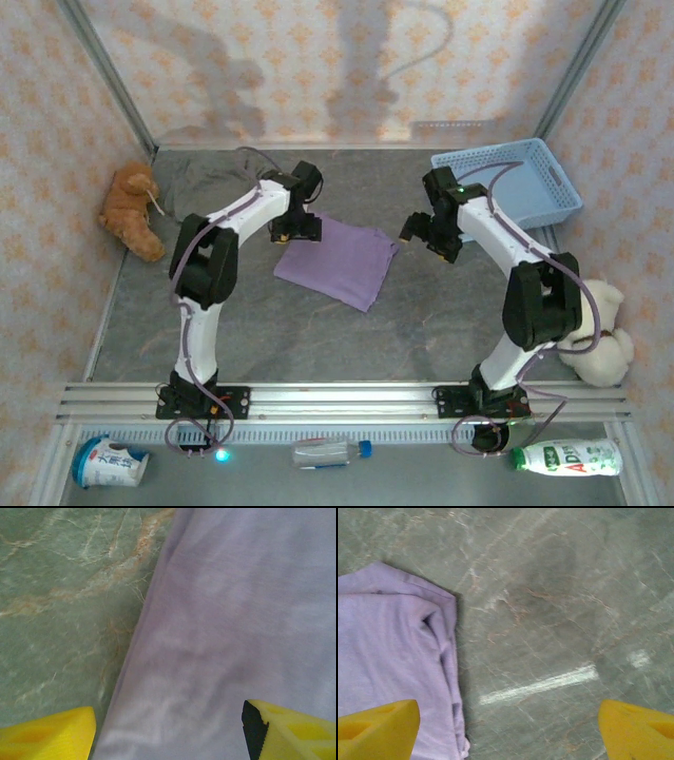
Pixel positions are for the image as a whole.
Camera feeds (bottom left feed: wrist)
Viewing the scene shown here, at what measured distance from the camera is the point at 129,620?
117 mm

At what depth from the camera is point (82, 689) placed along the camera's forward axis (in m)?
0.131

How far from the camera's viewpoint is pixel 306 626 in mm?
117

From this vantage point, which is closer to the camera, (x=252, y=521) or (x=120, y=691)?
(x=252, y=521)

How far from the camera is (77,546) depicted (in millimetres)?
104

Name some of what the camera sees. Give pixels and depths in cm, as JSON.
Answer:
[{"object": "shirt", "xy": [236, 623], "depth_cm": 11.7}]

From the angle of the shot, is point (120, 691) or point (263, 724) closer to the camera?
point (263, 724)

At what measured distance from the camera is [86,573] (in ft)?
0.355

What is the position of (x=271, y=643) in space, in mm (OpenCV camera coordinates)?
(62, 5, 120)

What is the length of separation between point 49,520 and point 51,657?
75mm

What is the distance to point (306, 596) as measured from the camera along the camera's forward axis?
0.112 meters

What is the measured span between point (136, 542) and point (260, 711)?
0.309 ft

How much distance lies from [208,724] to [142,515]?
13.1cm

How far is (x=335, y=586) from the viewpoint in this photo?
0.110 metres

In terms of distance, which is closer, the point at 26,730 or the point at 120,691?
the point at 26,730

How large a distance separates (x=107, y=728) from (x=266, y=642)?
117mm

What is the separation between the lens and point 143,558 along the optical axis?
0.106 meters

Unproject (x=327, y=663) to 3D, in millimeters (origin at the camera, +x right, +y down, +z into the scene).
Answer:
(99, 18, 124)
